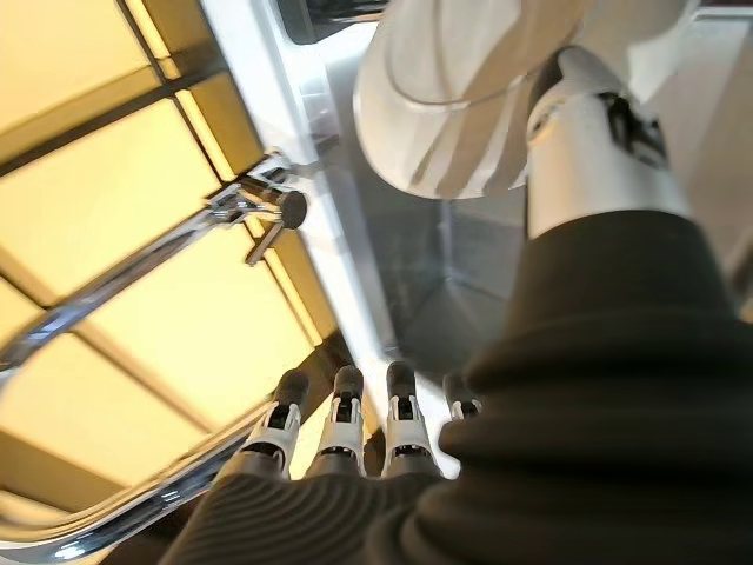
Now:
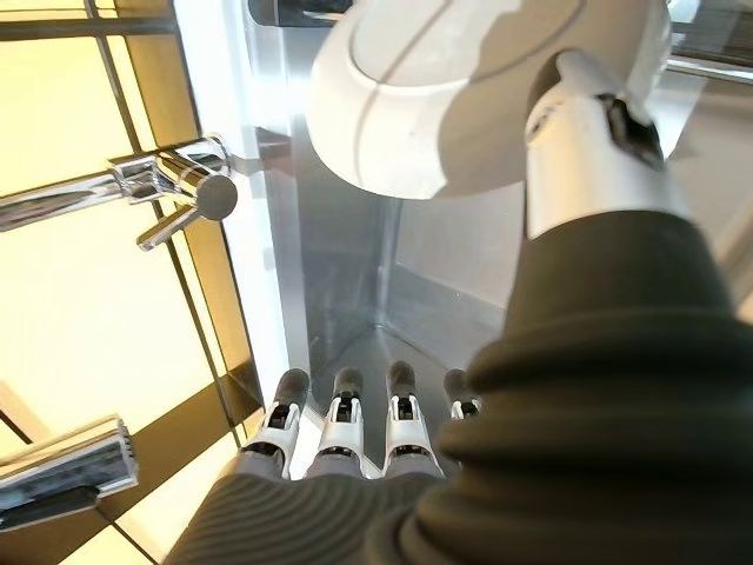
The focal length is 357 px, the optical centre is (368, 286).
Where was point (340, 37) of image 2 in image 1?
[377, 61]
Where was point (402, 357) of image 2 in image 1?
[476, 304]
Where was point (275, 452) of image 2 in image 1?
on the gripper
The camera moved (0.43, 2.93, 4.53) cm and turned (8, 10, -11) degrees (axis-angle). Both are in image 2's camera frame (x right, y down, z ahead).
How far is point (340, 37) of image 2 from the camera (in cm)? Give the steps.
In image 1: (377, 61)
Lens distortion: small
Corrected for the turn = (377, 61) rotated by (-8, -10, 11) degrees = (352, 125)
Disparity in y = 125 - 37 = 88 px
Pixels from centre = 125 - 286 = -161 px
Depth = (focal length * move down - pixels from centre * move ahead) / disparity = (357 * 2.93 - (-161) * 4.53) / 88 = (1046.01 - (-729.33)) / 88 = 1775.34 / 88 = 20.2 cm
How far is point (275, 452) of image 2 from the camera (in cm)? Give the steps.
In image 1: it moves with the camera, so can't triangulate
Depth ~ 8.5 cm
